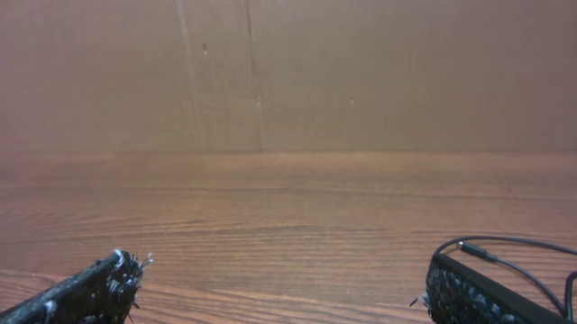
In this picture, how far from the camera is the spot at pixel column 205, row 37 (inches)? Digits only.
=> 23.0
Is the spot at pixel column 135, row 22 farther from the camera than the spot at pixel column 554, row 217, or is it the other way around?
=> spot at pixel column 135, row 22
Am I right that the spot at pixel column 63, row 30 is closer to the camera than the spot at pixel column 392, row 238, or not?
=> no
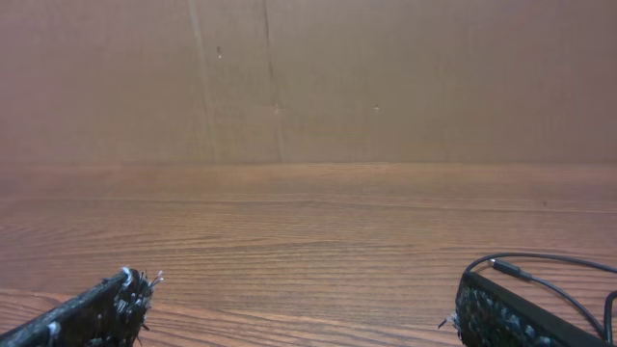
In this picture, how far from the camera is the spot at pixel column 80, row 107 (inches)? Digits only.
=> 27.2
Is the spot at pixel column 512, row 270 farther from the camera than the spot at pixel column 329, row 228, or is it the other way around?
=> spot at pixel column 329, row 228
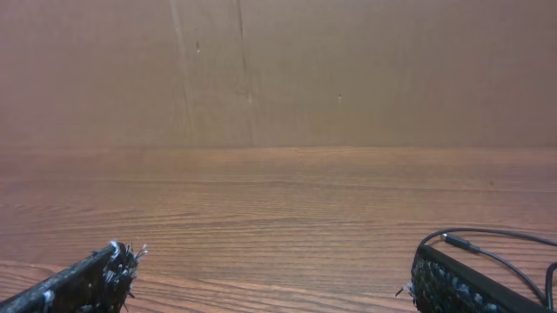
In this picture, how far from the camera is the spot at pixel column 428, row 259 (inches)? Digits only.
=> 3.4
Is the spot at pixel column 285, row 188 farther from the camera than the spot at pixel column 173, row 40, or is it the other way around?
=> spot at pixel column 173, row 40
